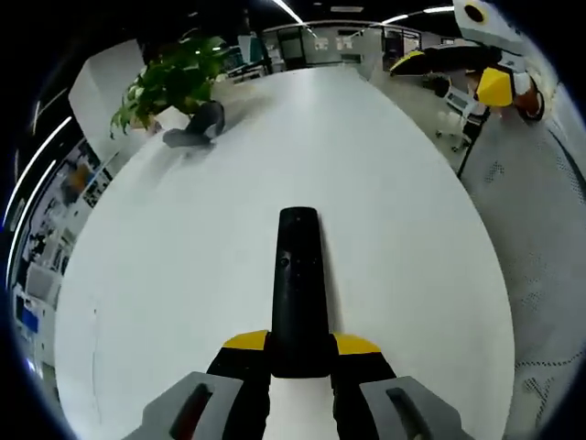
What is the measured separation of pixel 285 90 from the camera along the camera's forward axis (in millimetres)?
564

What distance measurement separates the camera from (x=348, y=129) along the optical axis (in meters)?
0.307

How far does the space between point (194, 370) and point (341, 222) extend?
0.693ft

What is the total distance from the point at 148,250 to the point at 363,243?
29.2 centimetres

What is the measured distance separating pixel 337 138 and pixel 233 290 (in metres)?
0.272

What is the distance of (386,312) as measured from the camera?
0.454 ft

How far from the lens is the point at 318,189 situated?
0.749 feet

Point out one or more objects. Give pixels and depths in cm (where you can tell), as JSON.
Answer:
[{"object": "plant", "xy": [174, 82]}, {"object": "white table", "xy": [165, 302], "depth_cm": 17.2}, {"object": "black remote", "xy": [298, 284], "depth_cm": 12.5}]

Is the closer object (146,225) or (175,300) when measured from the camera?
(175,300)

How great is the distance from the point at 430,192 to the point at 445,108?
361.7 cm

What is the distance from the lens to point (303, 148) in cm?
28.8

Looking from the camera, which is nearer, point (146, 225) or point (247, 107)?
point (146, 225)

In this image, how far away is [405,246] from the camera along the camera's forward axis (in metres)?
0.168

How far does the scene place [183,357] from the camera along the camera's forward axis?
13.5cm

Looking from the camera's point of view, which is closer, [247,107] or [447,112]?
[247,107]

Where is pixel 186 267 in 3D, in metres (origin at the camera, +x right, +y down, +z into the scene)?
(-0.136, 0.039, 0.195)

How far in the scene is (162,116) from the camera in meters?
0.357

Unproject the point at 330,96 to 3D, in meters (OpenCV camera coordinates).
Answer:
(0.078, -0.382, 0.440)
